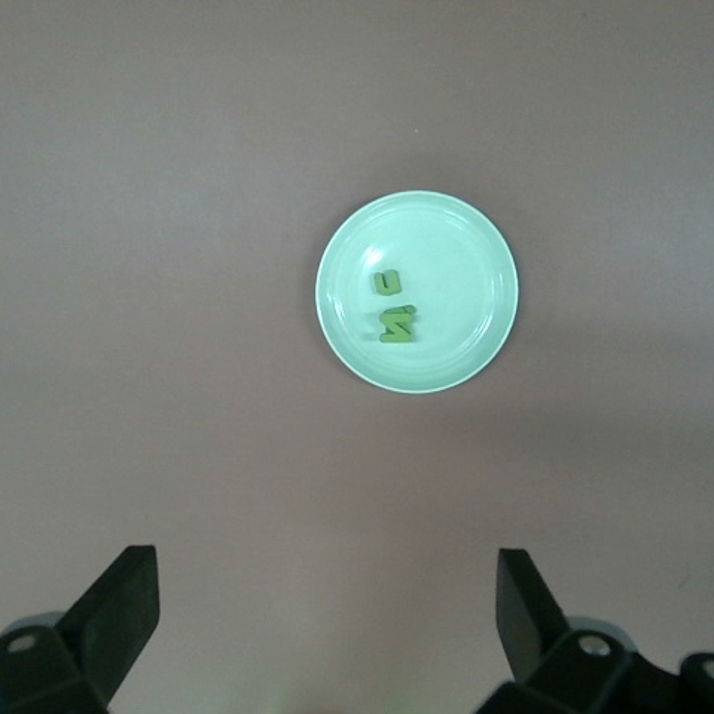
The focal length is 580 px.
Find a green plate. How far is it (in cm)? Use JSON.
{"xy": [449, 256], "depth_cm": 58.5}
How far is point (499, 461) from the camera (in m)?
0.626
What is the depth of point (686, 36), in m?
0.543
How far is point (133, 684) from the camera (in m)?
0.696
